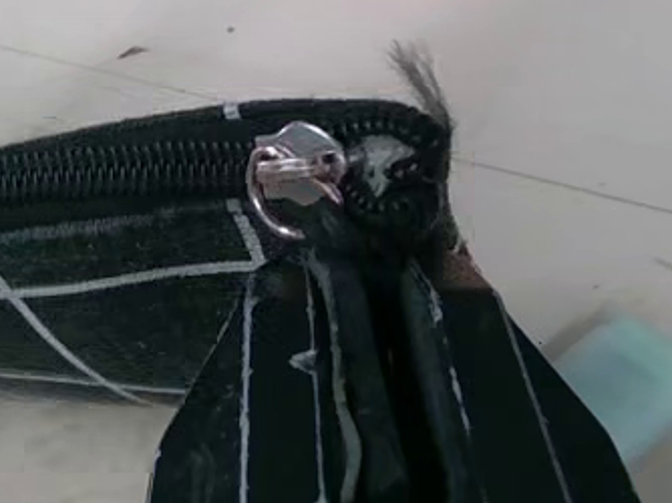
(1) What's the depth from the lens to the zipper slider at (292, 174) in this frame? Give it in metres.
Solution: about 0.083 metres
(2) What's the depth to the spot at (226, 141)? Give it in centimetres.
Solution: about 8.5 centimetres
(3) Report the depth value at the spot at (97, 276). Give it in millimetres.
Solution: about 106 millimetres
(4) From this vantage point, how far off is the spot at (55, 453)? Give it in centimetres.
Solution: about 21.1 centimetres
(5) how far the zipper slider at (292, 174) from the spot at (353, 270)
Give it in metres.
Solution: about 0.012 metres
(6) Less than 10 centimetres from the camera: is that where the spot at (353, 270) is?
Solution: yes
